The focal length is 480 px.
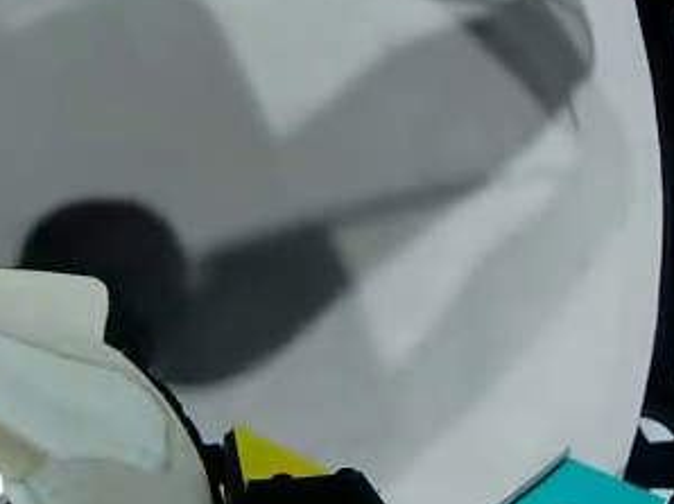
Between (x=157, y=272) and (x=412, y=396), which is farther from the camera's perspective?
(x=412, y=396)

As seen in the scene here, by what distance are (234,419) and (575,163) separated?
1.159ft

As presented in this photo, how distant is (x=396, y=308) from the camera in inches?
10.95

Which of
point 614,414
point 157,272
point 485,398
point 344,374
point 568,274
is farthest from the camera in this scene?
point 614,414

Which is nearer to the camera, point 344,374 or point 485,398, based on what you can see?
point 344,374

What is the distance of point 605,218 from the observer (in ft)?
1.428

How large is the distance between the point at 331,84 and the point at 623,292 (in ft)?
1.438

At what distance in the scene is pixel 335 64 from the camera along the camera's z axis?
9.52 inches

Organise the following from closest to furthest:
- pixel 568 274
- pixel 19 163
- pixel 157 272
pixel 19 163 < pixel 157 272 < pixel 568 274

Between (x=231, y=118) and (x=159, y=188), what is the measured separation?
48 millimetres

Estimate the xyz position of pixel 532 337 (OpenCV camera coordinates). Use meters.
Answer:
(0.165, 0.068, 0.369)

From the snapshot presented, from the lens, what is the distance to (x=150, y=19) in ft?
0.611

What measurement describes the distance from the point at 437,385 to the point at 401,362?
1.65 inches

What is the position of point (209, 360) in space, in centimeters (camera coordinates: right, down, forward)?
(-5.9, 5.2, 21.6)

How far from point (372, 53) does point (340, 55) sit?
0.075 feet

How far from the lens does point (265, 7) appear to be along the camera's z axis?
217mm

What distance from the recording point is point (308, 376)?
24.9 centimetres

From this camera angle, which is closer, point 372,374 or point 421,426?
point 372,374

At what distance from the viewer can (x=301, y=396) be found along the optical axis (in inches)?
9.76

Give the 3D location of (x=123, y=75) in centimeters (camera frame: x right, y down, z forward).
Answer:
(-8.9, -7.8, 18.2)

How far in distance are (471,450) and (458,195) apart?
0.194 meters

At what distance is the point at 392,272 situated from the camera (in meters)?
0.273

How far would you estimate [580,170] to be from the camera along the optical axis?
39.6 cm
